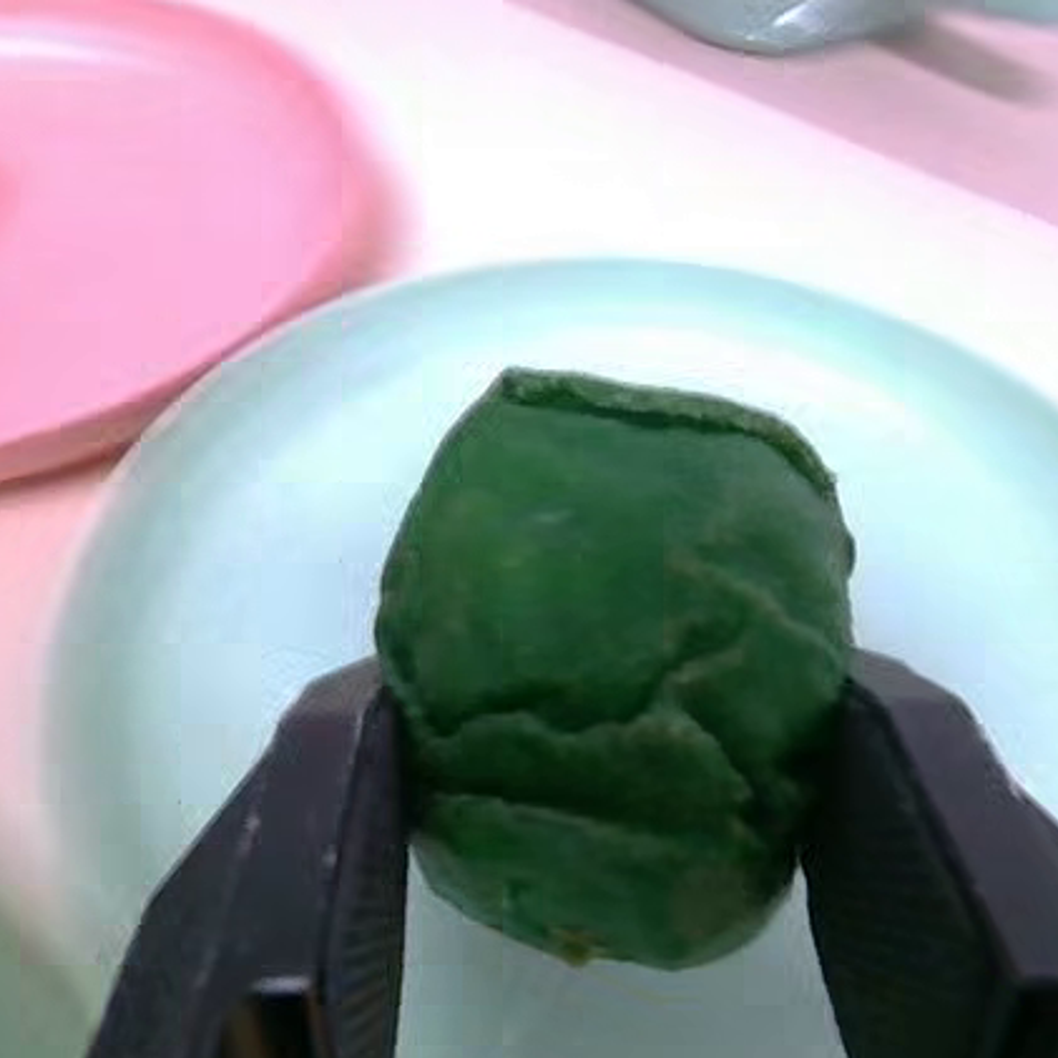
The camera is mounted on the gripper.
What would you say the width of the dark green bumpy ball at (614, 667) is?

3.7 centimetres.

